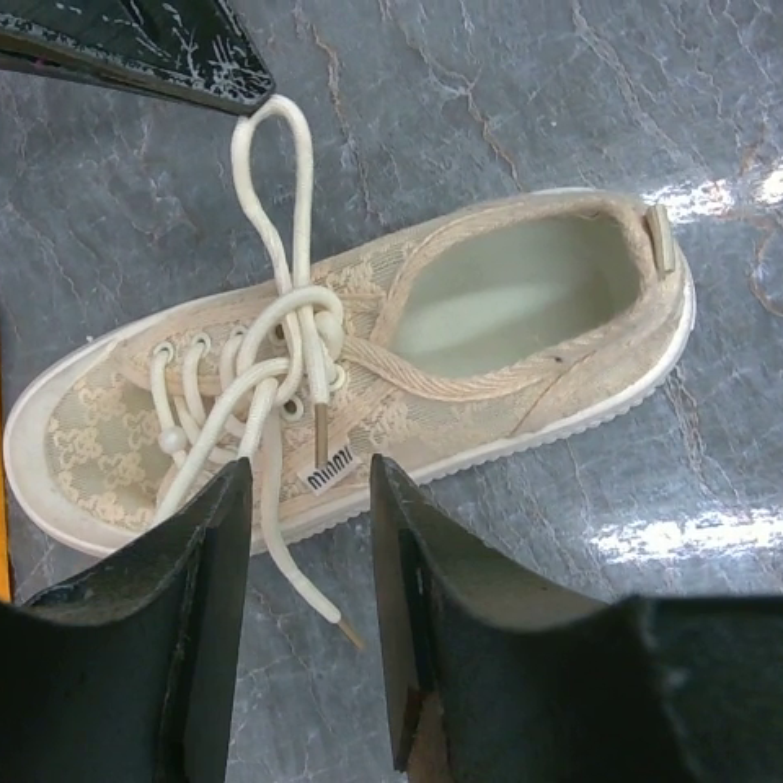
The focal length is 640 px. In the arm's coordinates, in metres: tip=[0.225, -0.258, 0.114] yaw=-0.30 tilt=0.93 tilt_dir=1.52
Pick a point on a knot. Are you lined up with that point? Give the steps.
Knot: pixel (296, 320)
Where the gripper would land if lowered vertically: (353, 459)
Error right in the picture: about -0.013 m
Error up in the picture: about 0.040 m
Picture right, in the arm's axes = (cos(yaw), sin(yaw)) = (cos(-0.30), sin(-0.30)) = (0.955, -0.296)
Picture up, in the arm's axes = (-sin(yaw), cos(yaw)) = (0.296, 0.955)
Move = error right * picture right + error up * picture up = -0.013 * (0.955, -0.296) + 0.040 * (0.296, 0.955) = (-0.001, 0.042) m
Target = tip + move = (0.225, -0.258) + (-0.001, 0.042) = (0.224, -0.216) m
Length of the move = sqrt((-0.001)^2 + 0.042^2) = 0.042 m
Lined up (within 0.02 m)? 0.042 >= 0.02, so no
